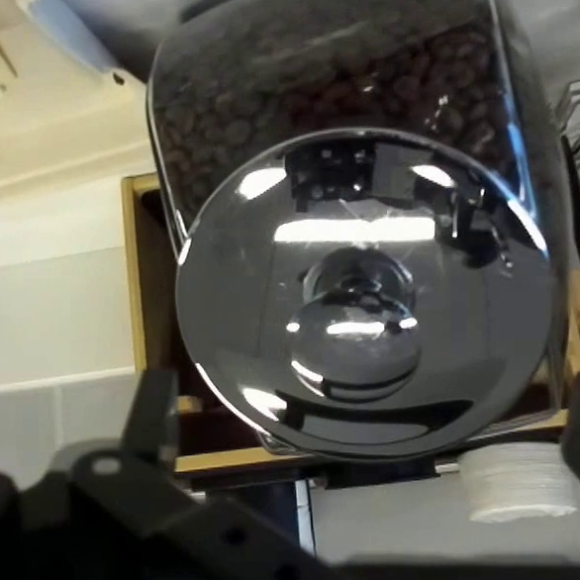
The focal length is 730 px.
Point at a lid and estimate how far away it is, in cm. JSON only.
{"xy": [367, 289], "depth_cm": 24.0}
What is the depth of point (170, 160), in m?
0.283
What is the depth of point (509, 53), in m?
0.243
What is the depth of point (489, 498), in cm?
44.9
